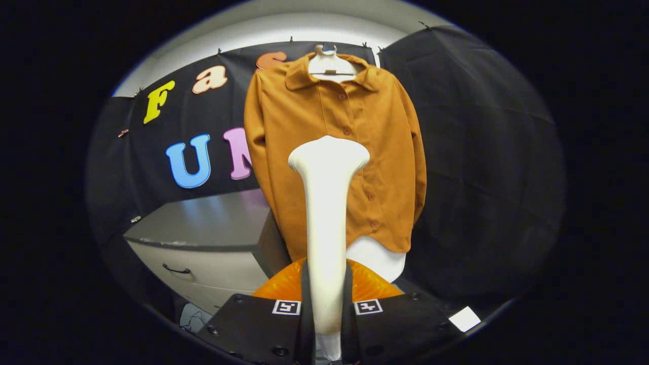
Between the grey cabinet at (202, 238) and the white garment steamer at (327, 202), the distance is 29.6cm.
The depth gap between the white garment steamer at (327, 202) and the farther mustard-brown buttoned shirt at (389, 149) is 25.6cm.
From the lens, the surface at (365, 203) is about 39.5cm away.
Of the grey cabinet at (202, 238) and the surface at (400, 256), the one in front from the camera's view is the grey cabinet at (202, 238).
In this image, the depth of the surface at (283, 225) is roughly 37.0cm.
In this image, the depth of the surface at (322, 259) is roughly 11.0cm.
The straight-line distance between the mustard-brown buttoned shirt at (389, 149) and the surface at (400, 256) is 40.1cm.
